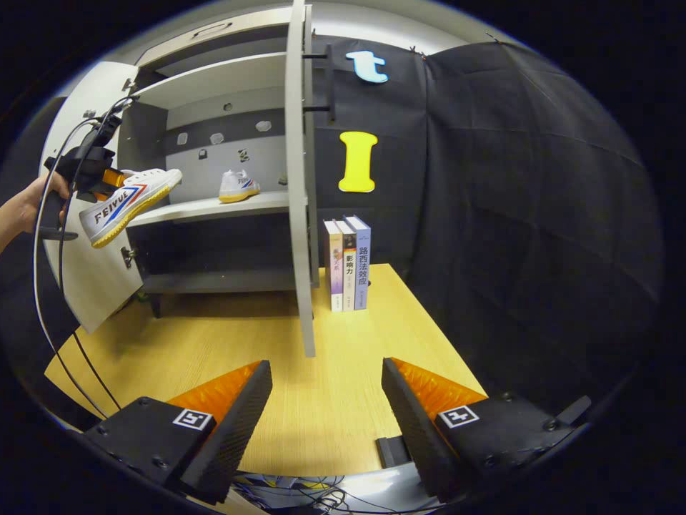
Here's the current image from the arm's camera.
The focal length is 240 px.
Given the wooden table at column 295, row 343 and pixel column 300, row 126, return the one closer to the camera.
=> Pixel column 300, row 126
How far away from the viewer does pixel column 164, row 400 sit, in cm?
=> 25.3 cm
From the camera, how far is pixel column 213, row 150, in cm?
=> 59.3 cm
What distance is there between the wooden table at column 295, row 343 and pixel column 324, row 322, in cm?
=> 10.6 cm
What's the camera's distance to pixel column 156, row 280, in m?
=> 0.476 m
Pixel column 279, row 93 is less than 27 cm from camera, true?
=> No
